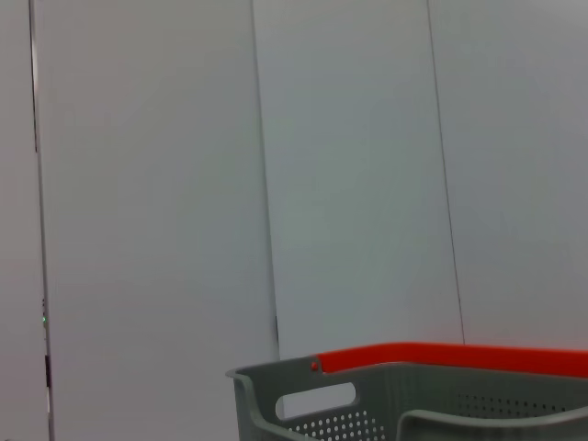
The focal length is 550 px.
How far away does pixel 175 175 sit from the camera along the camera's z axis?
91.3 cm

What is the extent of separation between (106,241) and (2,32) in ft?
1.103

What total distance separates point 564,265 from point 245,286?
1.775ft

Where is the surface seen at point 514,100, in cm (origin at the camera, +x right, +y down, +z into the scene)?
(22.2, -12.7, 58.0)

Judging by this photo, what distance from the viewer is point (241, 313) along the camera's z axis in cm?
93.9

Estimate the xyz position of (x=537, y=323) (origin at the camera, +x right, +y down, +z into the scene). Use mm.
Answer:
(241, 102, 567)

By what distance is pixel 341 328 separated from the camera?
0.830m

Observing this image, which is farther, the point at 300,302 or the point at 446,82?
the point at 300,302

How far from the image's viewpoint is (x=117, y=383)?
0.824 metres

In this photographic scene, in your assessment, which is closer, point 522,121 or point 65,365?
point 522,121

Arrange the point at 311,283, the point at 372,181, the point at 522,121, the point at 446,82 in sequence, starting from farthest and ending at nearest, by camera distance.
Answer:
1. the point at 311,283
2. the point at 372,181
3. the point at 446,82
4. the point at 522,121

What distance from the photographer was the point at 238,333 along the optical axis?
93.2cm

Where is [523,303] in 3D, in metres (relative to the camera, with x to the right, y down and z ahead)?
(0.232, 0.084, 0.581)

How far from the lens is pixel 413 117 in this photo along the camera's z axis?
70.0 centimetres

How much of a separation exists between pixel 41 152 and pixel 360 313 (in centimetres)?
52.0

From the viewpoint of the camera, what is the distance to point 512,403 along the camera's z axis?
57.2 cm

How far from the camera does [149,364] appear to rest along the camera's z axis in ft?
2.793

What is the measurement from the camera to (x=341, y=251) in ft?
2.718

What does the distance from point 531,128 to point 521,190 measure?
0.209 ft

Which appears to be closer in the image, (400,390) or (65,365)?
(400,390)

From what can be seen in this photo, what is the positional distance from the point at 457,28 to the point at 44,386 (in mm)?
709

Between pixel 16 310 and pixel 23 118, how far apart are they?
277 millimetres

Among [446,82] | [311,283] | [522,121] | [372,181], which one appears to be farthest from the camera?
[311,283]
